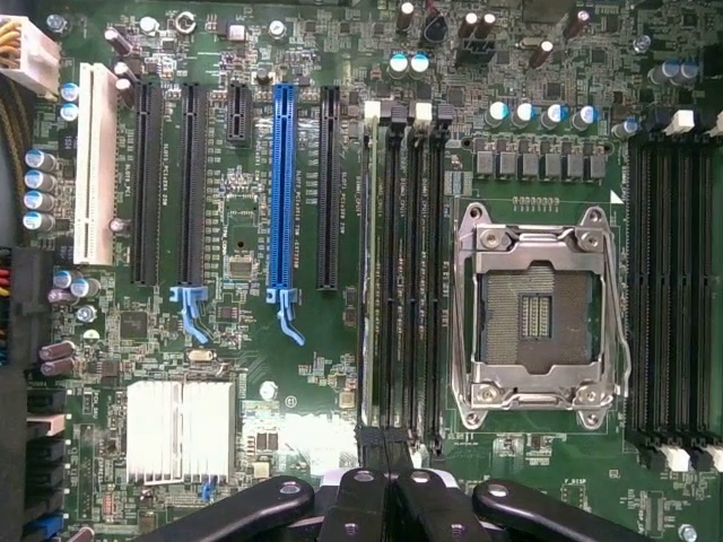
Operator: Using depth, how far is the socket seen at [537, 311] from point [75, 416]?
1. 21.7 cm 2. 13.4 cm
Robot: 1
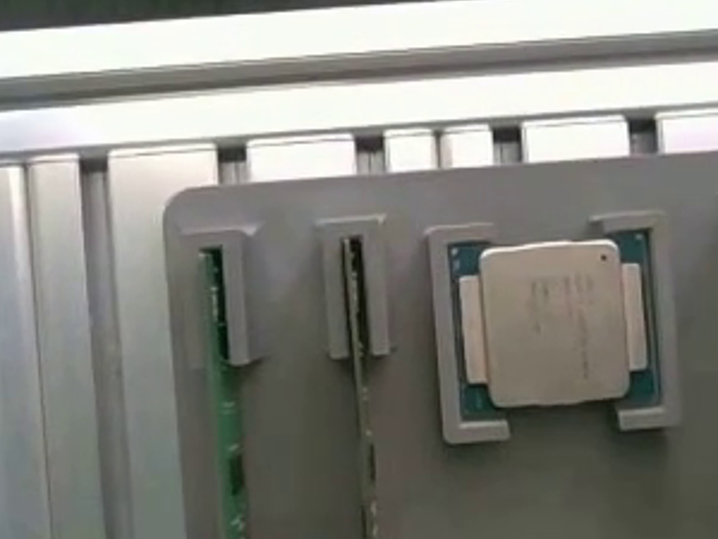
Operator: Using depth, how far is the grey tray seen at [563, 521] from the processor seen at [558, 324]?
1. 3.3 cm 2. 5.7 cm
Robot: 2
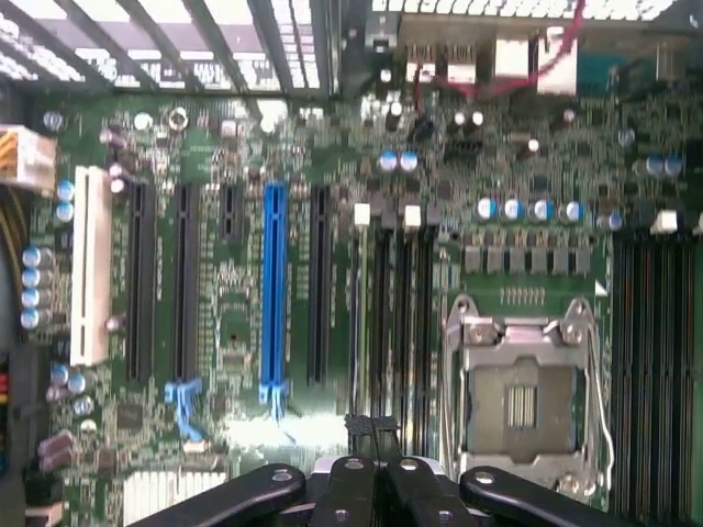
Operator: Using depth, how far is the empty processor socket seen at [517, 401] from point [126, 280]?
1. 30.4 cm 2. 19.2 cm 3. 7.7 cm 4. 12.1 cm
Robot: 2
